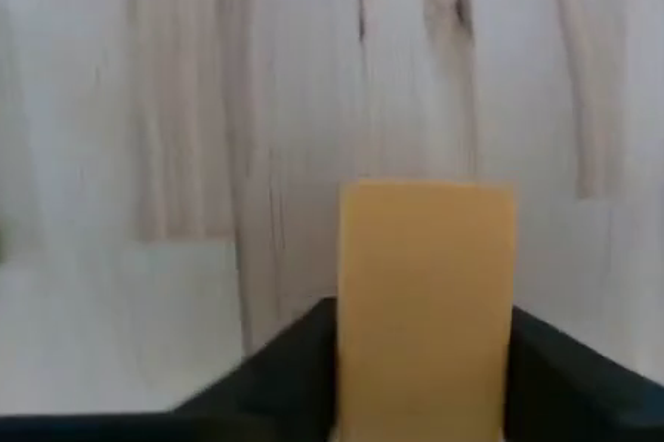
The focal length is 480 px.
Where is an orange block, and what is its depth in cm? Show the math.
Pixel: (426, 231)
Edge pixels: (339, 340), (507, 340)
Size in pixels = 507 − 339 = 168 px
True size ≈ 3.0 cm
Distance = focal length × true size / size in pixels = 480 × 3.0 / 168 = 8.6 cm
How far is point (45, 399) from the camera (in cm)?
11.1
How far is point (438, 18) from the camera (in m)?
0.10
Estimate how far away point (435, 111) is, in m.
0.10
